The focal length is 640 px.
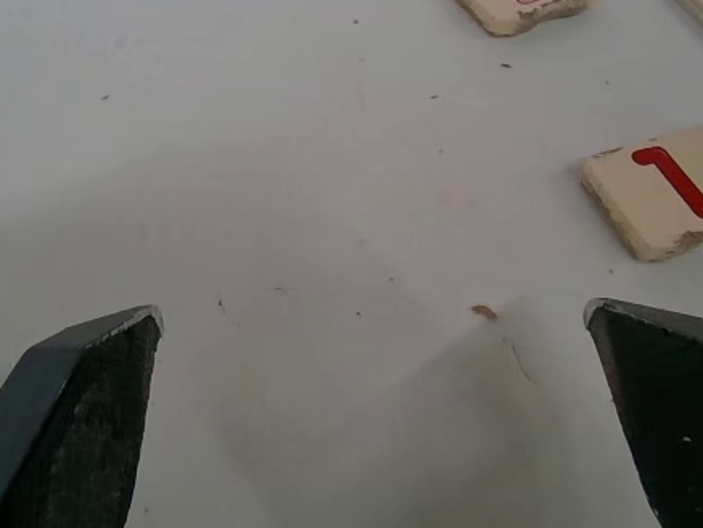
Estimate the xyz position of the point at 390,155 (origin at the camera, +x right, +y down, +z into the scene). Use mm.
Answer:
(9, -24, 144)

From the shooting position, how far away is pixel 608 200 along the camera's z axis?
136 millimetres

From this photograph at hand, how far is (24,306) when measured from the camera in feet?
0.39

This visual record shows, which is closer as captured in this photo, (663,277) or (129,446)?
(129,446)

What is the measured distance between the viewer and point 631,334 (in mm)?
89

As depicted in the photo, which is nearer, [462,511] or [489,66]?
[462,511]

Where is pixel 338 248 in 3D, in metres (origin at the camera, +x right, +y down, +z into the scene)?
(-0.003, -0.003, 0.129)

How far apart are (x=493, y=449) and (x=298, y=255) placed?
5.2 cm

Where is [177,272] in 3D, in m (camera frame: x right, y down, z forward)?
(-0.034, 0.002, 0.124)

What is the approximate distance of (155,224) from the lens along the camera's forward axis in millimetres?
131

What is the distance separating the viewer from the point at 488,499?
4.04 inches

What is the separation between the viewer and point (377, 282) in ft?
0.41

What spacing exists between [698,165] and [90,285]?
13.0cm

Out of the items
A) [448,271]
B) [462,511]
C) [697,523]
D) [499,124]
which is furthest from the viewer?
[499,124]

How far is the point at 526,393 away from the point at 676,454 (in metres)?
0.03

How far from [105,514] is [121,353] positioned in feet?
0.07

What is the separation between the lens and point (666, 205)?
5.29 inches

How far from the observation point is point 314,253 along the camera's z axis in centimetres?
12.8

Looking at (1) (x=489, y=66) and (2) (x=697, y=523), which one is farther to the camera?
(1) (x=489, y=66)

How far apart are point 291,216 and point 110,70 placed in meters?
0.07

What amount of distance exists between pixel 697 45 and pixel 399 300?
114 millimetres

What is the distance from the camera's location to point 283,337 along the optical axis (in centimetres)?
11.7

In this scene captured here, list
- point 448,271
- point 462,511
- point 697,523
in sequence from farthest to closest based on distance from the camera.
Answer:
point 448,271 → point 462,511 → point 697,523
